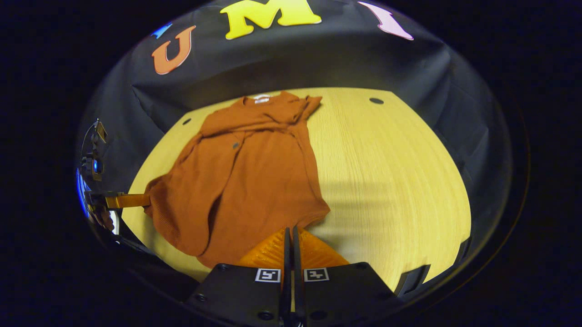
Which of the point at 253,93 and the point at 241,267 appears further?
the point at 253,93

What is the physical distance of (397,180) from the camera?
0.210 m

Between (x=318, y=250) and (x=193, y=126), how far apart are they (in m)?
0.617

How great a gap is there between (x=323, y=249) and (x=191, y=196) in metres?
0.257

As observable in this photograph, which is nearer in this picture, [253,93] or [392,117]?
[392,117]

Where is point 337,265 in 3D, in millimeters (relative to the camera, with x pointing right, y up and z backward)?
(31, -76, -74)

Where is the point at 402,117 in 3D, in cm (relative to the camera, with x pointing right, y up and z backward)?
(34.1, 17.5, -32.9)

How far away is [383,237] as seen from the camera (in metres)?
0.156

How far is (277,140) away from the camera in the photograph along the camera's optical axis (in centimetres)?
30.6

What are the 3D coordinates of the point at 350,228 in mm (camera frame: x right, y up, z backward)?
(83, -98, -177)

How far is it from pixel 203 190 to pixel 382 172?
1.076ft

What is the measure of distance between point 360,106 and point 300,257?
0.472 m

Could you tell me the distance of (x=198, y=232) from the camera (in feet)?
0.596

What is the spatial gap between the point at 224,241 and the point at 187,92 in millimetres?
757

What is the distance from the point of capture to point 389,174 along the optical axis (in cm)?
22.0

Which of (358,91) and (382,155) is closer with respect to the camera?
(382,155)

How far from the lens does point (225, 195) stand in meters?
0.226

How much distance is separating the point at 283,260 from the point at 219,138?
360mm

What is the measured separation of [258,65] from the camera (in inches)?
16.30

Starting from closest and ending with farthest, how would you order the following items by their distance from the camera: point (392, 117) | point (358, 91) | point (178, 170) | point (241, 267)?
1. point (241, 267)
2. point (178, 170)
3. point (392, 117)
4. point (358, 91)

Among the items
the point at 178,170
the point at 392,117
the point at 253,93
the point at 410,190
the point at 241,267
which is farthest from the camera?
the point at 253,93

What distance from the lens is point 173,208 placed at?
0.710ft

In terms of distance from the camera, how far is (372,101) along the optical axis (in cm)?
40.5
